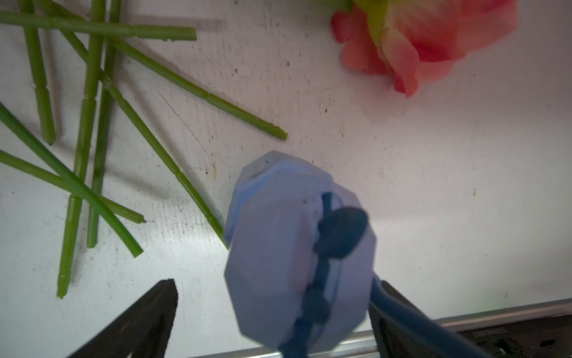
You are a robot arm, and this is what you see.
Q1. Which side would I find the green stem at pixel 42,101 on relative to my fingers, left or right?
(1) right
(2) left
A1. (2)

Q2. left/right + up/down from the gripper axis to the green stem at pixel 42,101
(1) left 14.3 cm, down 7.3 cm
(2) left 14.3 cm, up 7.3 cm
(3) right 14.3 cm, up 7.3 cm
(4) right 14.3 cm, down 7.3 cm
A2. (2)

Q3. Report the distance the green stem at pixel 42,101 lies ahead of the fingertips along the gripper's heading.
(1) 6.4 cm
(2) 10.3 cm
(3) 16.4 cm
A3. (1)

